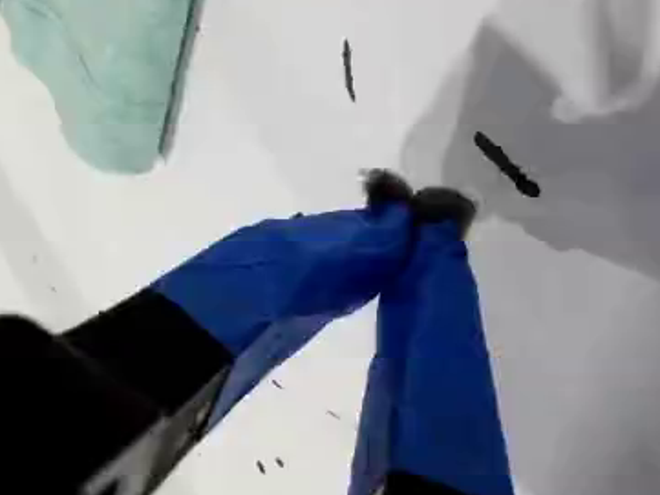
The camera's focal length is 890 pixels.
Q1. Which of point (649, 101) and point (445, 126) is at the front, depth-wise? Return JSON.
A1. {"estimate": "point (649, 101)"}

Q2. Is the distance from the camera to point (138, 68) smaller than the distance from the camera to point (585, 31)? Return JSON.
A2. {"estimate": false}

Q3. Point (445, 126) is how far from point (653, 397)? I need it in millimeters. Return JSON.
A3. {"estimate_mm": 59}

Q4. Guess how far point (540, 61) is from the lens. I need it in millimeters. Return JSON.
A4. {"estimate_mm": 142}

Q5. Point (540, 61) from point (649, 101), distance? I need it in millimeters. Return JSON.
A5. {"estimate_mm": 20}

